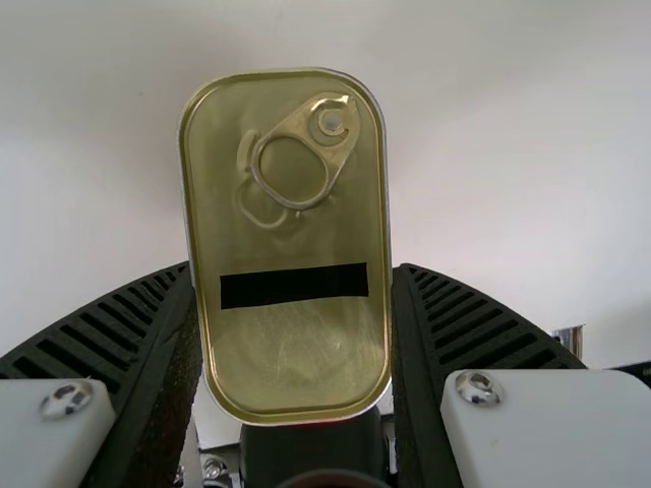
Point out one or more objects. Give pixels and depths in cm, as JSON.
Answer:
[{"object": "gold tin", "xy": [290, 233], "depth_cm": 11.2}]

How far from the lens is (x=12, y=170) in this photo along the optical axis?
20.9cm

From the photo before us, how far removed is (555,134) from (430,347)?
22.3cm

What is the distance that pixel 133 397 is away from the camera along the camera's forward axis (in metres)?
0.075

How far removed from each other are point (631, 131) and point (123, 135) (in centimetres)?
31.2

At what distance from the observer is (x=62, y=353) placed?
3.21 inches

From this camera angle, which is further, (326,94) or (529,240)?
(529,240)

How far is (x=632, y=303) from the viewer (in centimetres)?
28.1

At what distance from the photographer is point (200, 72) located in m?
0.213

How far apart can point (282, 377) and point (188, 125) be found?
0.076 metres

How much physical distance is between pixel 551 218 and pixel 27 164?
0.314 m

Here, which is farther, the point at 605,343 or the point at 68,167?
the point at 605,343

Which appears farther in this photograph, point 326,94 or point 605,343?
point 605,343

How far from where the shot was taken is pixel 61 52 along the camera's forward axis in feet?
0.662

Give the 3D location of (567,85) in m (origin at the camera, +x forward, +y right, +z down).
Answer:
(0.245, 0.150, -0.095)

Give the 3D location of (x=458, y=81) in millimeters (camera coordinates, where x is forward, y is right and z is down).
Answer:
(234, 79, -93)

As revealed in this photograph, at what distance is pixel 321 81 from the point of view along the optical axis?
0.351 feet

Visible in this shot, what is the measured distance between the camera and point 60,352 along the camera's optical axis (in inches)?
3.22
